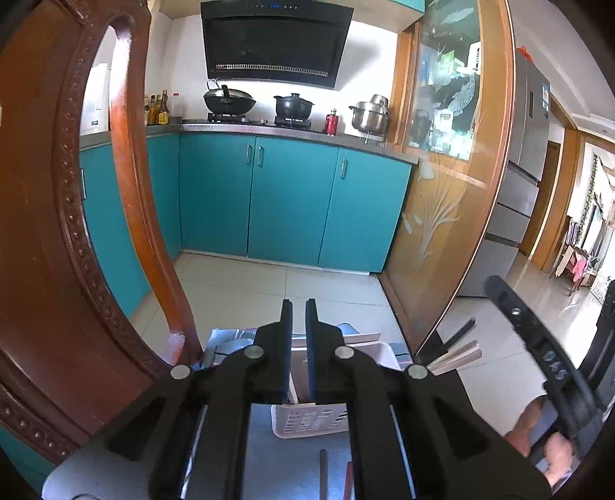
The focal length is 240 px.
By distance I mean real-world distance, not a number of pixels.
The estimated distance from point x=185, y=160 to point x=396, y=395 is one hundred thirty-two centimetres.
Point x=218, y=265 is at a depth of one hundred thirty-three centimetres.
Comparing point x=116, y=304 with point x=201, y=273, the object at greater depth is point x=201, y=273.
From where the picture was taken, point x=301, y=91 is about one hundred thirty-seven centimetres away.
